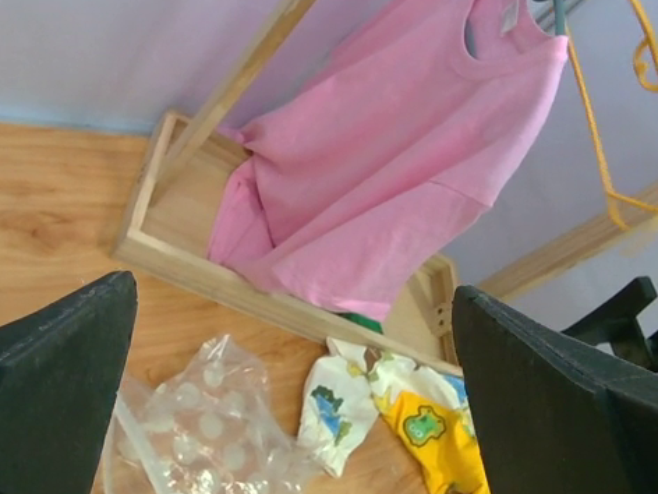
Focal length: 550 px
1. Camera-to-point at (x=166, y=264) range in m? Return JSON.
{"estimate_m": 0.631}
2. In three-dimensional space, how far apart are the point at (x=363, y=46) and the point at (x=232, y=198) in m? Return JSON.
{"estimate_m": 0.280}
3. Compute the depth of the point at (x=266, y=129) in camera coordinates. Report lengths in m. Return JSON.
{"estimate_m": 0.740}
4. Between the point at (x=166, y=264) and the point at (x=226, y=483), how far is it in m? Return JSON.
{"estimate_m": 0.247}
5. How far does the camera sit from the point at (x=232, y=198) in m? Return JSON.
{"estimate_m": 0.786}
6. Checking: how far is the point at (x=154, y=74) from my camera right now in m? Return JSON.
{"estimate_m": 0.685}
7. If I'm looking through this camera, how far away is the point at (x=226, y=483) in m? Return JSON.
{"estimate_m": 0.550}
8. The point at (x=363, y=46) is how far from the camera in m? Return JSON.
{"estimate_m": 0.686}
